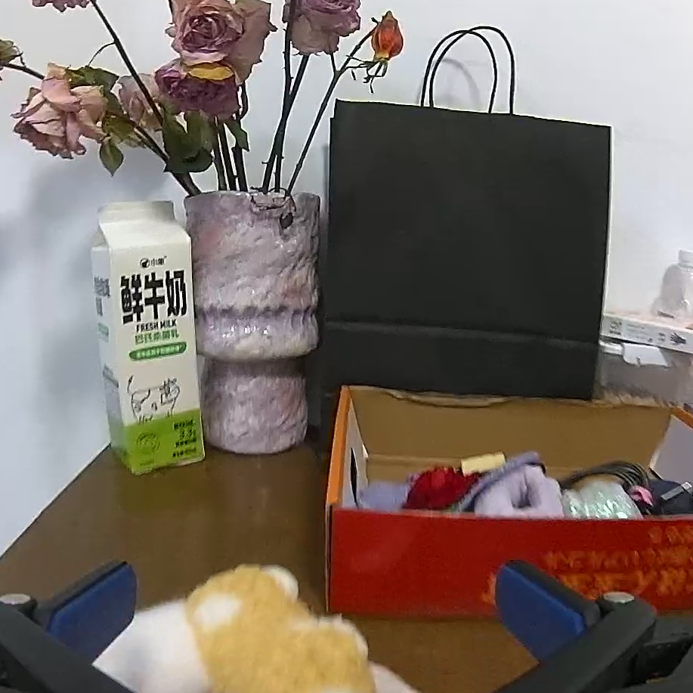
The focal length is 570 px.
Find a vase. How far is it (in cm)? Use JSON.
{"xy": [254, 244], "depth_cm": 44.9}
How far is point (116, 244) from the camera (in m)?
0.416
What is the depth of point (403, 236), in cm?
45.9
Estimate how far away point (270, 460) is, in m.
0.513
